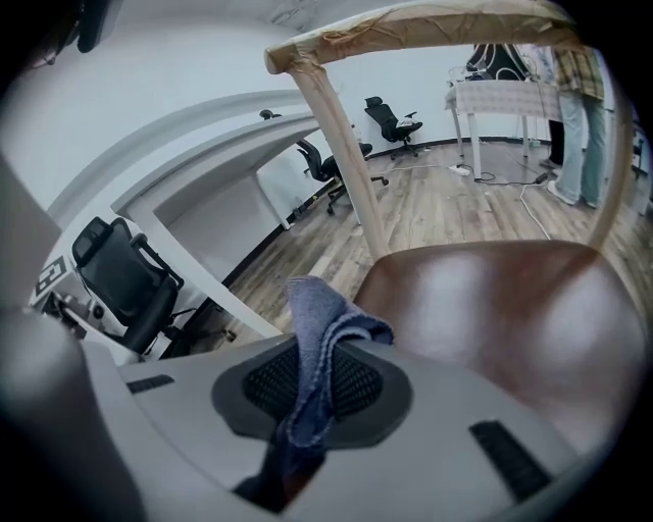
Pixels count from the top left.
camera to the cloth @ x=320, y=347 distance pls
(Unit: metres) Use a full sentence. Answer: The range from the camera to the cloth @ x=320, y=347 is 0.084m.
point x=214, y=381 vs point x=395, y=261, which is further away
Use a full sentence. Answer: Of point x=214, y=381 and point x=395, y=261, the more remote from the camera is point x=395, y=261.
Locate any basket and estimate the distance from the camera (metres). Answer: The camera can't see the basket from here.
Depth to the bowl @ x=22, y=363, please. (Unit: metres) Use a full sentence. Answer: I can't see the bowl here.
